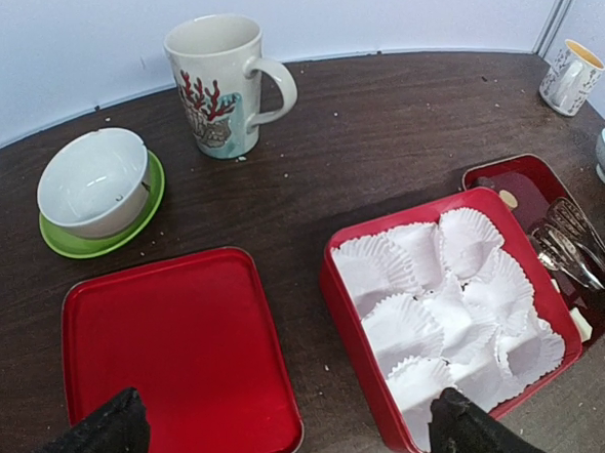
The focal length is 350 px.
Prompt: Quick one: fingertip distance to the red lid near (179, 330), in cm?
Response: About 20.6cm

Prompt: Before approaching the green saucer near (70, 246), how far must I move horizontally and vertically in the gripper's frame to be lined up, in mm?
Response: 220mm left, 49mm down

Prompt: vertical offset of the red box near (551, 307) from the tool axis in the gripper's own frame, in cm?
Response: 7.3cm down

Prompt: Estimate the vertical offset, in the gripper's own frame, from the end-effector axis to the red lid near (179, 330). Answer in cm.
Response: 10.2cm down

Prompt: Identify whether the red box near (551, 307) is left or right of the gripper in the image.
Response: Right

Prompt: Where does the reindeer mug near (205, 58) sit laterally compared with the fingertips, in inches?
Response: 2.8in left

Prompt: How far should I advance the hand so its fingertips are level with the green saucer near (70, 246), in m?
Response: About 0.204m

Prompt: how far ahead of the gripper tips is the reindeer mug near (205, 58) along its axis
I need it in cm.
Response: About 23.0cm

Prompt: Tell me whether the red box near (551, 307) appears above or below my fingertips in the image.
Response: Above

